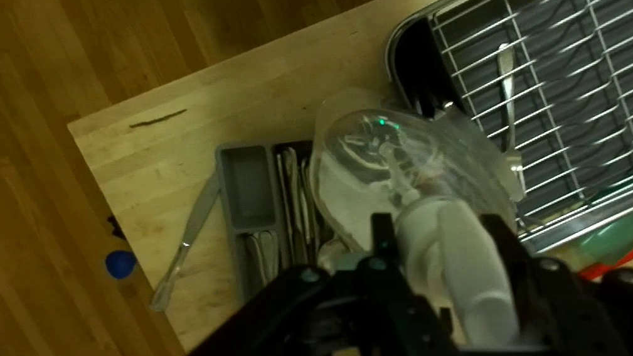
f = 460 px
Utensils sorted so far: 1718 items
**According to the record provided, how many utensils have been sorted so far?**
The record states that 1718 utensils have been sorted so far.

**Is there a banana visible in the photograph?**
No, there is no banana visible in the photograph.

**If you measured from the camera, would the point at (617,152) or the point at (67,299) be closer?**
point at (617,152)

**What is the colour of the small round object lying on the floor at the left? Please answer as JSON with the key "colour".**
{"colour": "blue"}

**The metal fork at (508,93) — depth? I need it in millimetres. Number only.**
570

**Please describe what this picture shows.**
The picture shows an overhead view of a wooden surface holding a cutlery tray, a knife, a clear plastic item and a metal wire rack, with a gripper in the foreground and a wooden floor beyond.

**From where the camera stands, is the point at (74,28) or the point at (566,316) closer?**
point at (566,316)

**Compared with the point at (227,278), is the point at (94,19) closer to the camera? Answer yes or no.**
No

